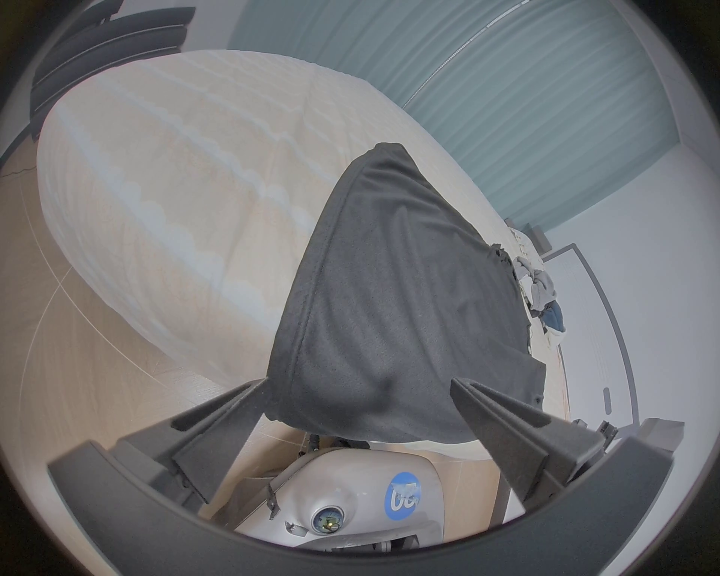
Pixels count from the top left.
[INFO] depth reading for point (357,249): 16.1cm
[INFO] depth at point (296,186): 15.4cm
[INFO] camera-nearest of point (314,389) and point (506,177): Point (314,389)
[INFO] more distant: point (310,128) or point (333,268): Point (310,128)
[INFO] point (230,309) depth (from camera): 9.9cm
